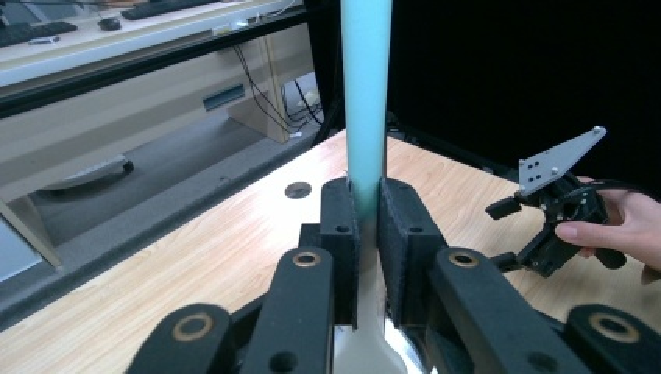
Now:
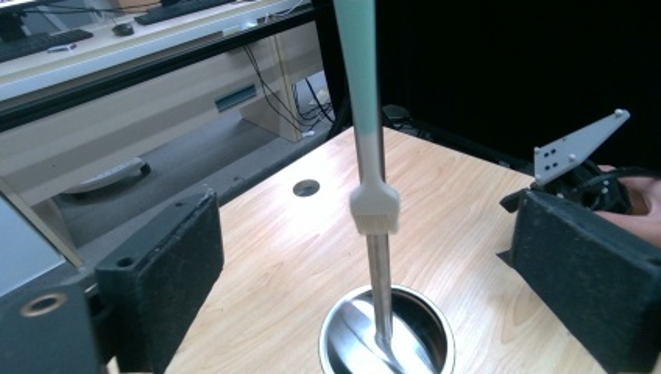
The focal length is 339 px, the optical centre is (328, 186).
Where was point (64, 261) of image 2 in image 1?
[41, 260]
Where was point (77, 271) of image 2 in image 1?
[54, 271]
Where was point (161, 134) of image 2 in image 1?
[146, 132]
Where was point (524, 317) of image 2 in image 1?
hidden
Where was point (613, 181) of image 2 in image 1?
[591, 193]
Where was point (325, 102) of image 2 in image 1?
[313, 103]
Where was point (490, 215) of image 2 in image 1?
[476, 221]
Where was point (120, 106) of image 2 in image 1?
[105, 102]
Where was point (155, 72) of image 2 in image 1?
[143, 69]
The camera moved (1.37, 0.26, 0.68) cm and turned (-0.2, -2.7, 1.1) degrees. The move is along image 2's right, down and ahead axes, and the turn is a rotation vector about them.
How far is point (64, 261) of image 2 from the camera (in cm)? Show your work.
Match in image 1: (41, 260)
Lens distortion: small
Corrected for the turn = (41, 260) rotated by (0.2, 2.7, -1.1) degrees = (69, 261)
Disparity in x = 69 - 64 = 5 px, too small to triangulate
Estimated depth ≈ 133.4 cm
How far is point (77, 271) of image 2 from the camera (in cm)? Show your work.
Match in image 1: (54, 271)
Lens distortion: small
Corrected for the turn = (54, 271) rotated by (0.2, 2.7, -1.1) degrees = (81, 272)
Disparity in x = 81 - 77 = 4 px, too small to triangulate
Estimated depth ≈ 134.0 cm
